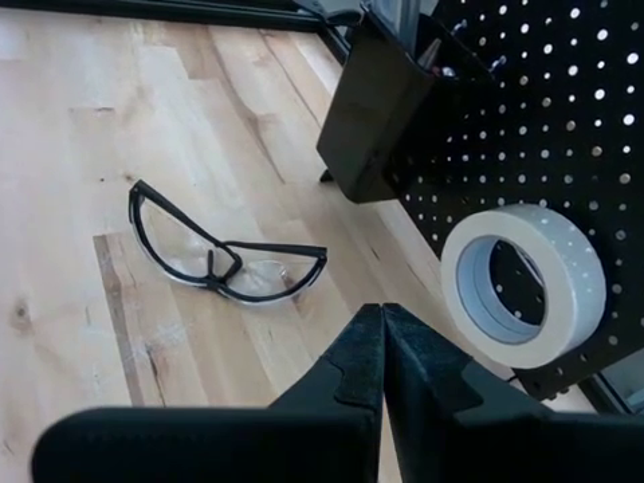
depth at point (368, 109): 332mm
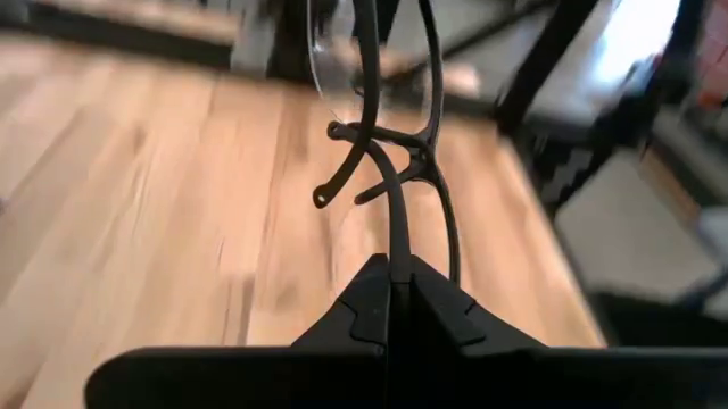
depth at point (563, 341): 375mm
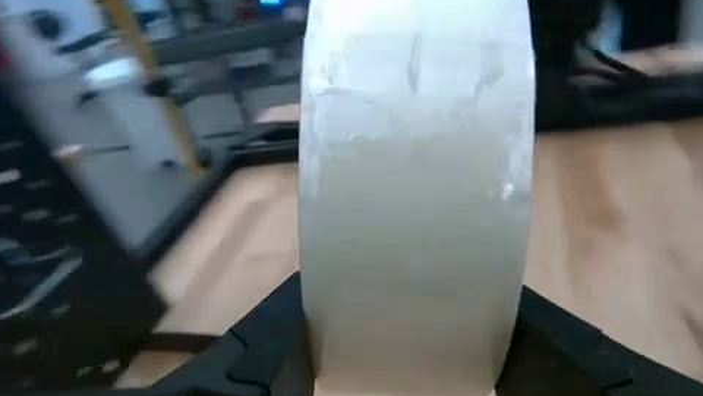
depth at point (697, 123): 412mm
